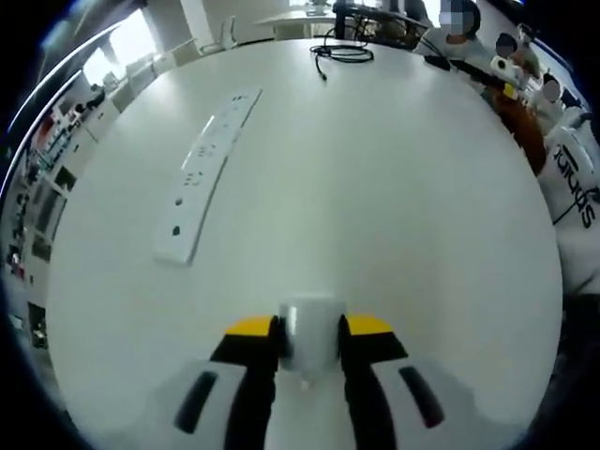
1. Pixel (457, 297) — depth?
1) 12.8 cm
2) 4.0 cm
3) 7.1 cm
1) 12.8 cm
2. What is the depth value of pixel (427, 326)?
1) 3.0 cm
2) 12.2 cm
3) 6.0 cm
2) 12.2 cm
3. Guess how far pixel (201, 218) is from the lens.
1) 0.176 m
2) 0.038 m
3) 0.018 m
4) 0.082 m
1) 0.176 m
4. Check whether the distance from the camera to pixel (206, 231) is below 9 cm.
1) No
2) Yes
1) No
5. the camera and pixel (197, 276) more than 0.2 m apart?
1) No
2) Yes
1) No
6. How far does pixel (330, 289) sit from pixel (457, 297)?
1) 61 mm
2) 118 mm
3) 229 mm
2) 118 mm
